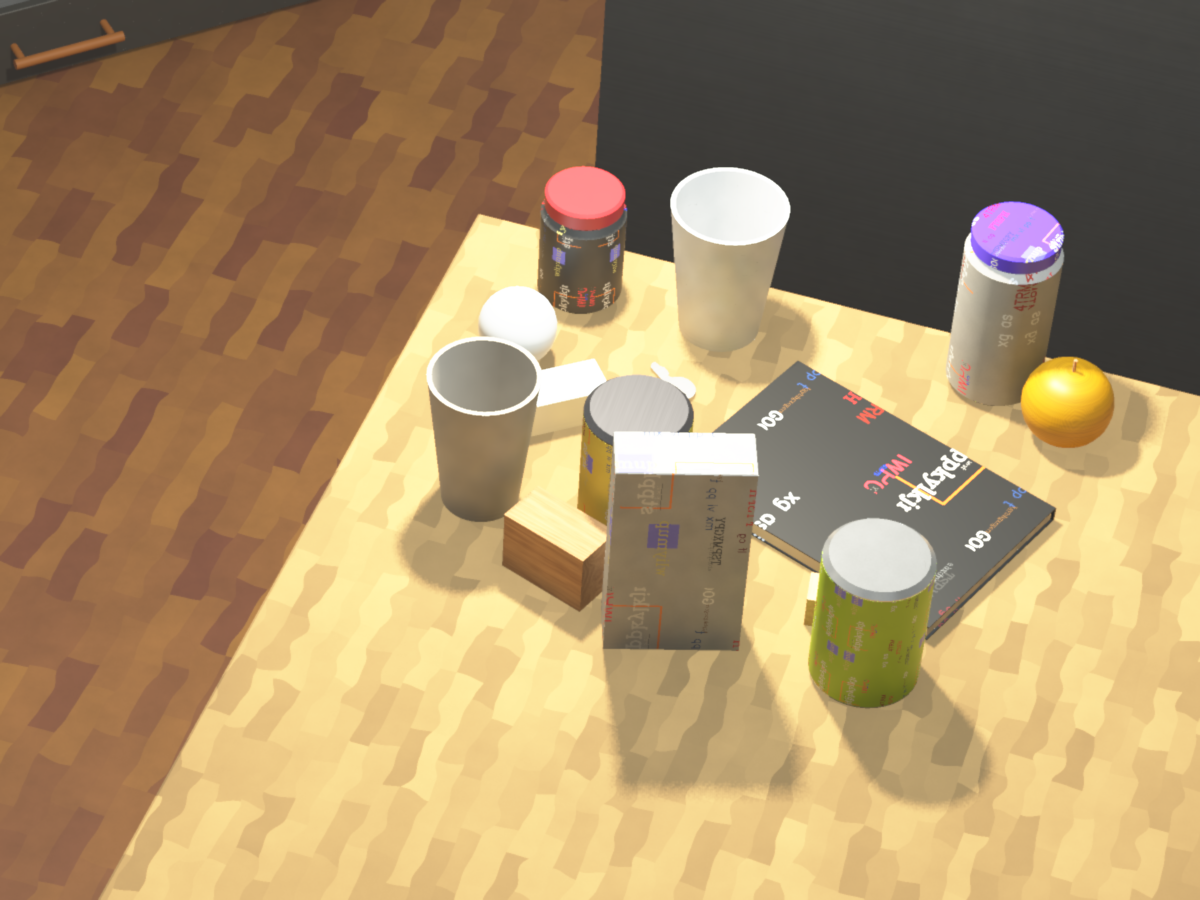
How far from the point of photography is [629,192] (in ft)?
10.207

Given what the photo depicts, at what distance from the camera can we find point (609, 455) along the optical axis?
7.833 ft

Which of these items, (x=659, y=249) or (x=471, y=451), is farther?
(x=659, y=249)

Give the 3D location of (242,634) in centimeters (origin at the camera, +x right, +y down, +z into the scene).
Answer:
(-32.7, 16.9, 329.7)

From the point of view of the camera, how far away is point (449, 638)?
239.2cm

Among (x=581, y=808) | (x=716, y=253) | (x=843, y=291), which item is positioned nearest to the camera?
(x=581, y=808)

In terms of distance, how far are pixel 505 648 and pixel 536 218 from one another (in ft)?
4.596

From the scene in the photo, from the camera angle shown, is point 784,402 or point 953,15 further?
point 953,15

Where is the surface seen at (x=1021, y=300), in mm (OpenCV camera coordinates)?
(293, -104, 2503)

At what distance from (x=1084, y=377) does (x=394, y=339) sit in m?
1.206

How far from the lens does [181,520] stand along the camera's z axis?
3.398 metres

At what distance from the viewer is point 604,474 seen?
2.402m

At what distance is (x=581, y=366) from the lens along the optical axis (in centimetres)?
254.6

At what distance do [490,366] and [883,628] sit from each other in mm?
340

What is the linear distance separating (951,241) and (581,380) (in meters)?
0.599

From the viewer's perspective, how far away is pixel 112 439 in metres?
3.472

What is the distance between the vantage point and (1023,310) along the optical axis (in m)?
2.511
